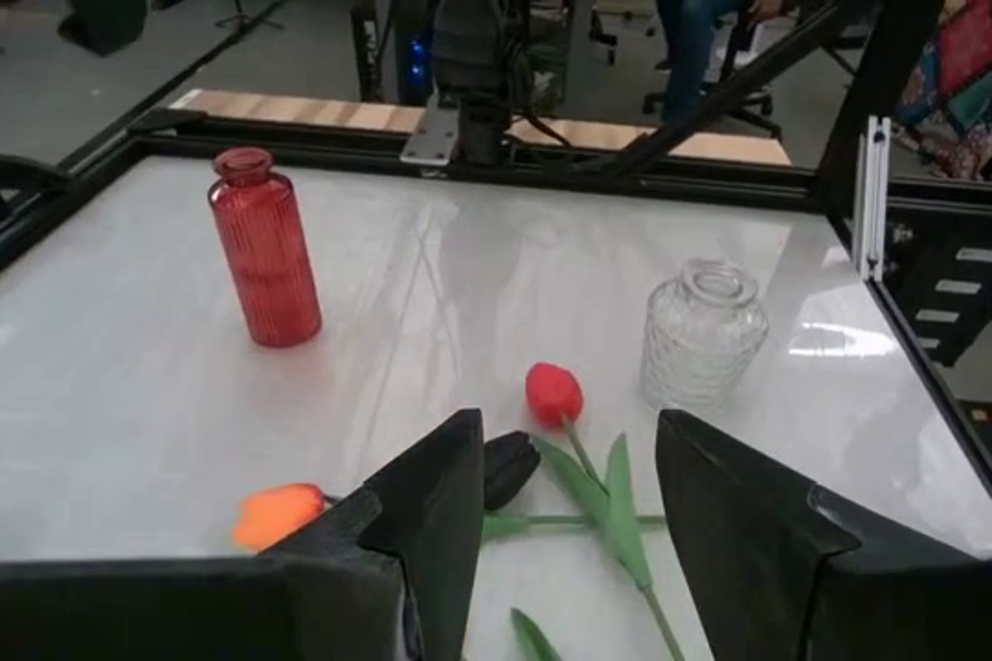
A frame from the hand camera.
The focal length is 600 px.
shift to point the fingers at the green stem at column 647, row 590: right: 5.6 centimeters, down: 17.0 centimeters
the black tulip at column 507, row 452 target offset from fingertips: left: 1.6 centimeters, down: 11.7 centimeters, forward: 19.1 centimeters
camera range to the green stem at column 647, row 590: 30.2 centimeters
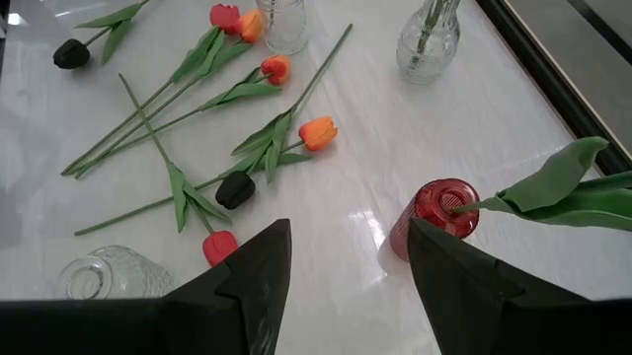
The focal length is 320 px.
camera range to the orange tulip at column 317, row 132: 37.4 centimeters
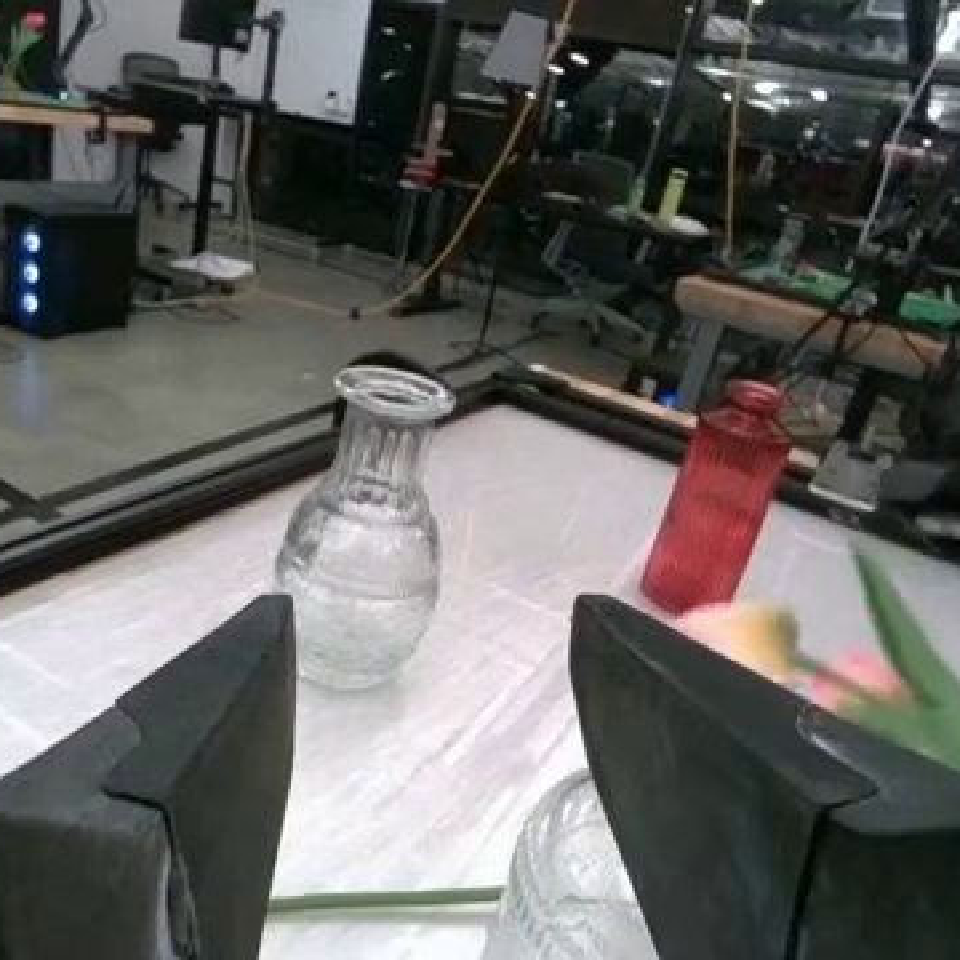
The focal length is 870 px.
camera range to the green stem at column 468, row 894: 28.8 centimeters
